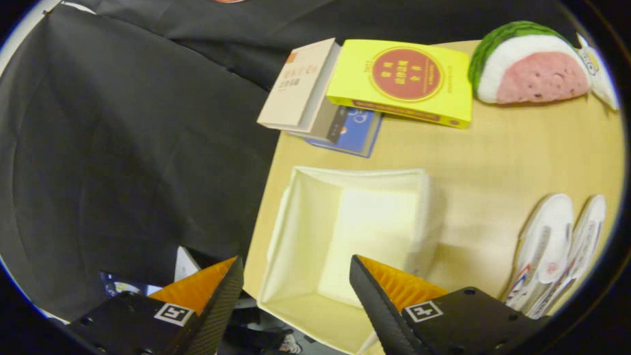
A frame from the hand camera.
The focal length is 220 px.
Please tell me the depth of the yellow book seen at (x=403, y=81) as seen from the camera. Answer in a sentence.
Looking through the camera, the yellow book seen at (x=403, y=81) is about 33.5 cm away.

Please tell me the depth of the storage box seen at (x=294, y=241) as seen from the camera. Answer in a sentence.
Looking through the camera, the storage box seen at (x=294, y=241) is about 33.8 cm away.

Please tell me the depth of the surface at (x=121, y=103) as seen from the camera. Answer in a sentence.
Looking through the camera, the surface at (x=121, y=103) is about 55.1 cm away.

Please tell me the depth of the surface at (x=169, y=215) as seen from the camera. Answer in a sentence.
Looking through the camera, the surface at (x=169, y=215) is about 78.5 cm away.

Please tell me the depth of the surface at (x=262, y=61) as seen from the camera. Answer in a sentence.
Looking through the camera, the surface at (x=262, y=61) is about 71.1 cm away.

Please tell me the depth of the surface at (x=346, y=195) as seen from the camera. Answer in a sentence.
Looking through the camera, the surface at (x=346, y=195) is about 42.9 cm away.

